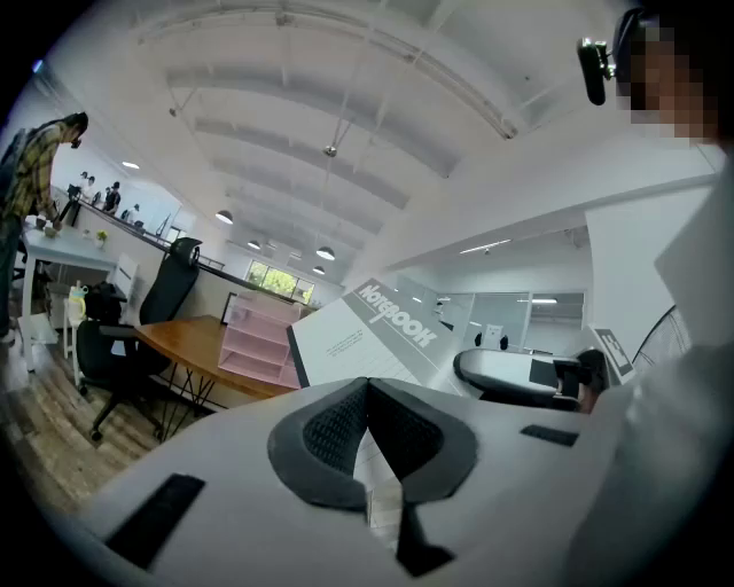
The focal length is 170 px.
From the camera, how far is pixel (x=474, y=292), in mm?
Pixel (x=474, y=292) sits about 3491mm away.
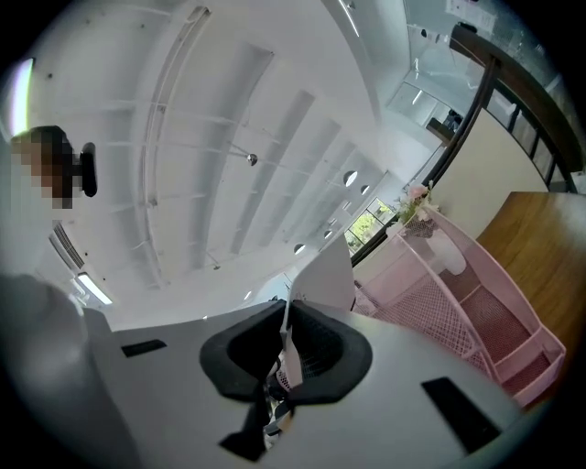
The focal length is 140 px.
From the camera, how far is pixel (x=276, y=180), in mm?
Pixel (x=276, y=180) sits about 3739mm away.
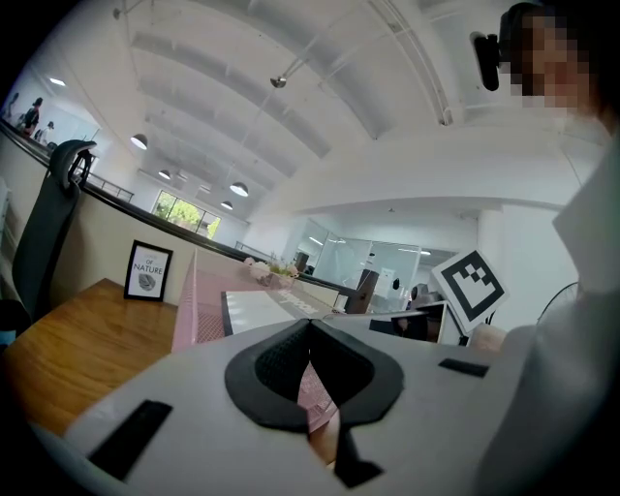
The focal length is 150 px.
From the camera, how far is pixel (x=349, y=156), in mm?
Pixel (x=349, y=156) sits about 2543mm away.
